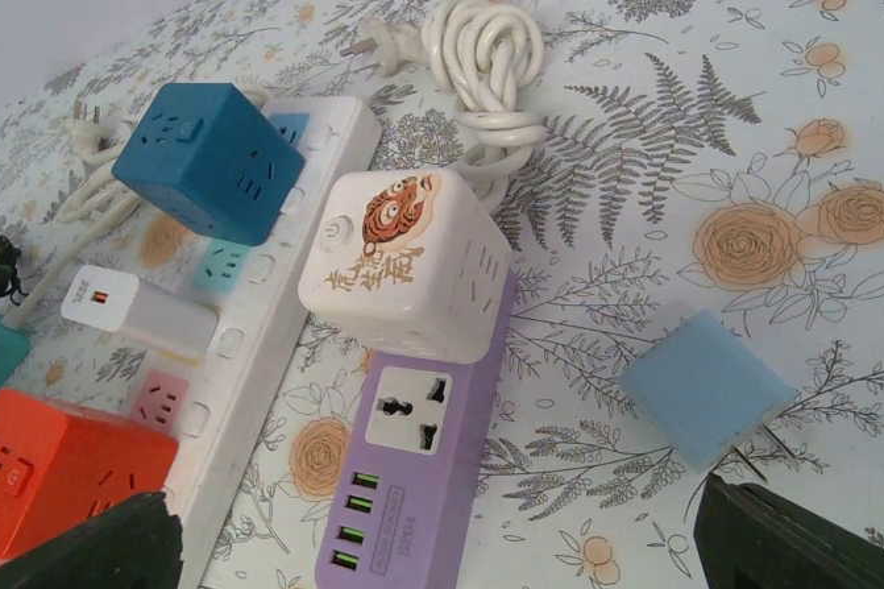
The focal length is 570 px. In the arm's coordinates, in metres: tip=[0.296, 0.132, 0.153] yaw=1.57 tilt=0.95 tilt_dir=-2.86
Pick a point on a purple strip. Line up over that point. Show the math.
Purple strip: at (405, 407)
Going straight down, the gripper lands at: (596, 563)
Gap right in the picture ≈ -0.066 m
Gap up in the picture ≈ 0.060 m
Picture right, in the arm's axes = (cos(yaw), sin(yaw)) = (cos(1.57), sin(1.57)) = (0.001, 1.000)
Picture up, in the arm's axes = (-sin(yaw), cos(yaw)) = (-1.000, 0.001)
Move = gap right × picture right + gap up × picture up = -0.066 × (0.001, 1.000) + 0.060 × (-1.000, 0.001) = (-0.060, -0.066) m
Goal = tip + move = (0.296, 0.132) + (-0.060, -0.066) = (0.236, 0.066) m
Length of the move = √((-0.060)² + (-0.066)²) = 0.089 m
Lined up before the move (within 0.02 m)? 0.089 ≥ 0.02, so no
